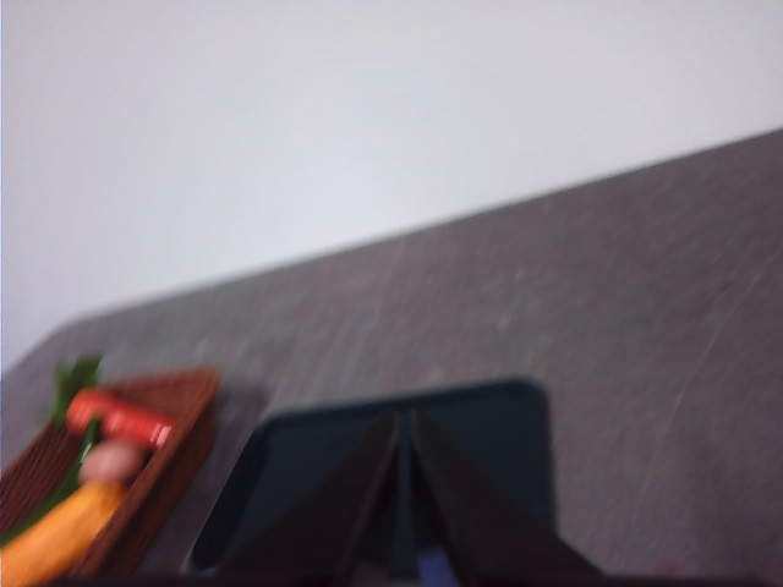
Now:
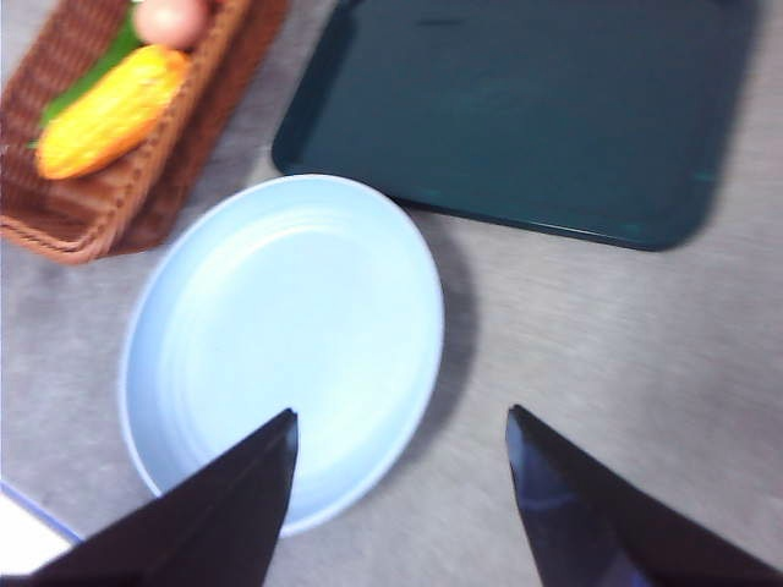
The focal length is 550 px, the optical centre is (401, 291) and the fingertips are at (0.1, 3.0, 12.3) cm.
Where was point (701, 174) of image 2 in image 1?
[537, 508]
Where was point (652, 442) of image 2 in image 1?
out of view
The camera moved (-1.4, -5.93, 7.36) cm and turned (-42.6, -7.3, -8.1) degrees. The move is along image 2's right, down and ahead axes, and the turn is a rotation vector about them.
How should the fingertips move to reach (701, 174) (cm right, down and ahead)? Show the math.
Match in image 1: (537, 508)
Lens distortion: small
Corrected for the turn = (537, 508) rotated by (42.6, 7.3, 8.1) degrees = (611, 104)
Shift in x = 611 - 701 = -90 px
Pixels from centre = 611 - 401 = 210 px
Depth = (focal length * move right - pixels from centre * move ahead) / shift = (550 * (-1.4) - 210 * 7.36) / (-90) = (-770 - 1545.6) / (-90) = -2315.6 / (-90) = 25.7 cm
Right of the camera = (x - centre x) * depth / focal length = (701 - 401) * 25.7 / 550 = 14.0 cm
Down from the camera = (y - centre y) * depth / focal length = (174 - 291) * 25.7 / 550 = -5.5 cm
From the fingertips = (right, down, depth) - fingertips = (14.0, -5.5, 25.7) - (0.1, 3.0, 12.3) = (13.9, -8.5, 13.4) cm
Between the fingers? no
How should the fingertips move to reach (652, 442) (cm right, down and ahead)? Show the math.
Match in image 1: out of view, so can't triangulate
Depth by eye: about 23.8 cm
Right of the camera = (x - centre x) * depth / focal length = (652 - 401) * 23.8 / 550 = 10.9 cm
Down from the camera = (y - centre y) * depth / focal length = (442 - 291) * 23.8 / 550 = 6.5 cm
From the fingertips = (right, down, depth) - fingertips = (10.9, 6.5, 23.8) - (0.1, 3.0, 12.3) = (10.8, 3.5, 11.5) cm
Between the fingers? no
